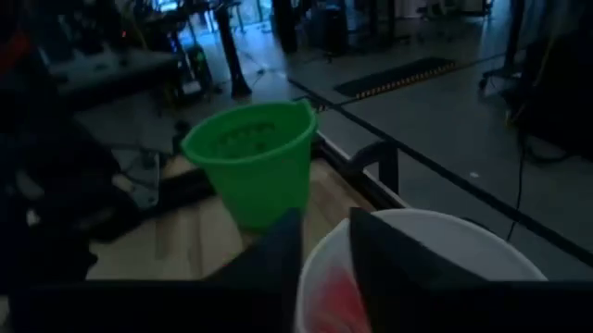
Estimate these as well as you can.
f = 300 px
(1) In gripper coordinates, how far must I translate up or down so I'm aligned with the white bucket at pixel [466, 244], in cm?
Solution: The up/down move of the end effector in its own frame that lines it up with the white bucket at pixel [466, 244] is 7.0 cm down.
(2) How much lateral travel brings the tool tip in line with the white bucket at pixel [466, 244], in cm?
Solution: For the white bucket at pixel [466, 244]: 10.9 cm right.
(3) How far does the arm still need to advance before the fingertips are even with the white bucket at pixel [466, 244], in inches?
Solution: About 3.4 in along the axis.
